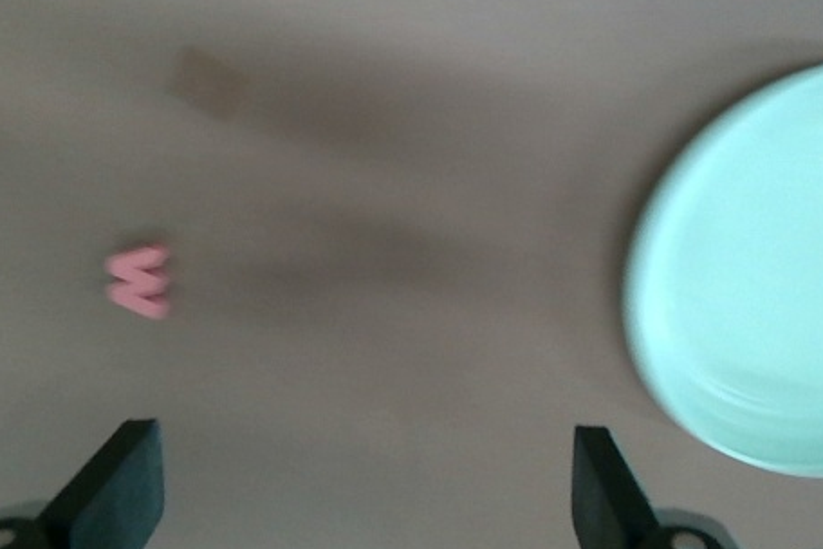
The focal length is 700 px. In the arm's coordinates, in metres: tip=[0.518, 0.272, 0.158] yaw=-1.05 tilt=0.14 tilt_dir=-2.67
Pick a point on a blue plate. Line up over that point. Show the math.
Blue plate: at (809, 277)
Spot straight below the gripper: (395, 224)
Gap right in the picture ≈ 0.192 m
Gap up in the picture ≈ -0.025 m
Picture right, in the arm's axes = (cos(yaw), sin(yaw)) = (cos(-1.05), sin(-1.05)) = (0.498, -0.867)
Picture up, in the arm's axes = (-sin(yaw), cos(yaw)) = (0.867, 0.498)
Move = gap right × picture right + gap up × picture up = 0.192 × (0.498, -0.867) + (-0.025) × (0.867, 0.498) = (0.074, -0.179) m
Goal = tip + move = (0.518, 0.272) + (0.074, -0.179) = (0.592, 0.093) m
Distance to move = √(0.074² + (-0.179)²) = 0.194 m
Already lined up (within 0.02 m)? 0.194 ≥ 0.02, so no
